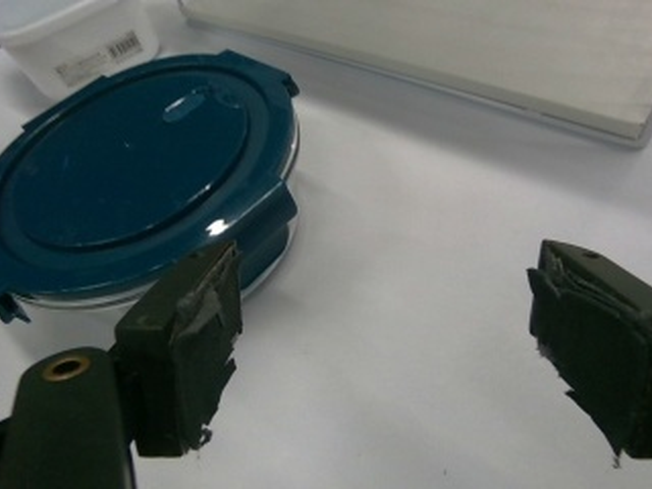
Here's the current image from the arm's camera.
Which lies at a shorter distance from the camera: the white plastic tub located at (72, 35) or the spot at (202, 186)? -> The spot at (202, 186)
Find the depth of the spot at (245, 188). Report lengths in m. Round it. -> 0.17 metres
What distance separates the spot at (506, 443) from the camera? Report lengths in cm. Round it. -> 16 centimetres
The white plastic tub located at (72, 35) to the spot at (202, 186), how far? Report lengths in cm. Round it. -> 25 centimetres
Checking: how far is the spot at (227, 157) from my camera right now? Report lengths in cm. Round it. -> 18 centimetres
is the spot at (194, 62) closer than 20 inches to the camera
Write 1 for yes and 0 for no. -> 1
